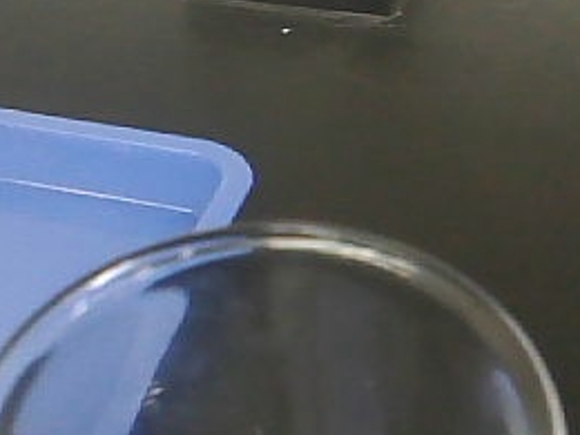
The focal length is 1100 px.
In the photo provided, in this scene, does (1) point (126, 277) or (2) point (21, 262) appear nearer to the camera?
(1) point (126, 277)

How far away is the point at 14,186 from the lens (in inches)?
22.21

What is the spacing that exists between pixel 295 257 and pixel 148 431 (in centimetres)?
2.6

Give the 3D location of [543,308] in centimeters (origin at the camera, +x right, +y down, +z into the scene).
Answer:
(11.3, 4.1, 49.5)

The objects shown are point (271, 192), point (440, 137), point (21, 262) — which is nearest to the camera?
point (21, 262)

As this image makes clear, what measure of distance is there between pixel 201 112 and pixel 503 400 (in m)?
0.55

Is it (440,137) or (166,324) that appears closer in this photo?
(166,324)

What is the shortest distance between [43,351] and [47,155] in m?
0.46

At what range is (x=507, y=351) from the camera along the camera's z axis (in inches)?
4.31

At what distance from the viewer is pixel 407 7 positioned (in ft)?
2.53

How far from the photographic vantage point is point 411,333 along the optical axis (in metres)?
0.12

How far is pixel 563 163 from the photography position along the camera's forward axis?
59.8 centimetres

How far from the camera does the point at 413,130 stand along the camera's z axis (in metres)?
0.63

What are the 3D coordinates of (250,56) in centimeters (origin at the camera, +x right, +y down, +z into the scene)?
(-2.5, -10.2, 70.4)

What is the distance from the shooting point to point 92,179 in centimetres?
55.9

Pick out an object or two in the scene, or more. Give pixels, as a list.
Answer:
- clear glass beaker (304, 382)

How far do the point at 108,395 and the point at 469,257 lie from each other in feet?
1.38

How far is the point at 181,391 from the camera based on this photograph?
4.91 inches
